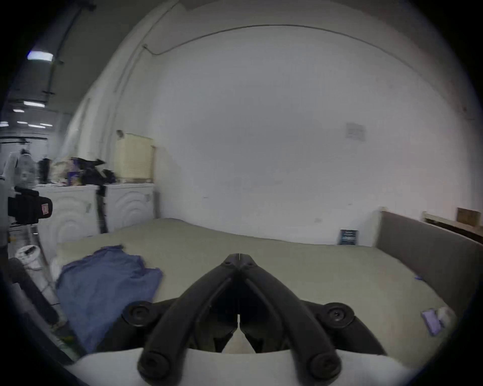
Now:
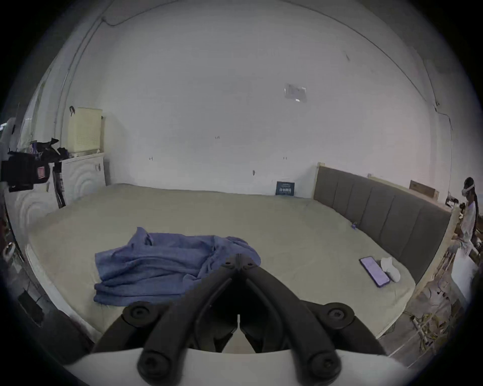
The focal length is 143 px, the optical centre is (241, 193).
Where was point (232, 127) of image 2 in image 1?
[296, 170]
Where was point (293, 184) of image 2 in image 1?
[356, 232]
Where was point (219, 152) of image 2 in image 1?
[282, 198]
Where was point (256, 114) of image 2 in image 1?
[320, 156]
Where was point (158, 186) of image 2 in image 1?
[212, 227]
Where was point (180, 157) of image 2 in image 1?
[239, 200]
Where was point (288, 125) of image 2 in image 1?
[351, 168]
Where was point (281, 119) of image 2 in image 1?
[344, 162]
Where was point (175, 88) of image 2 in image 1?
[232, 125]
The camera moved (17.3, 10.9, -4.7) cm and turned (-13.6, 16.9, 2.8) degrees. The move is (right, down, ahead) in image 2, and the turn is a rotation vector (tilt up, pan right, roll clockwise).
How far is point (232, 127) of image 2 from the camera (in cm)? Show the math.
Match in image 1: (296, 170)
Lens distortion: too large to triangulate
Depth by eye ≈ 112.4 cm
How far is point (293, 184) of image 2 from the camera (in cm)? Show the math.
Match in image 1: (356, 232)
Lens distortion: too large to triangulate
Depth by eye ≈ 128.1 cm
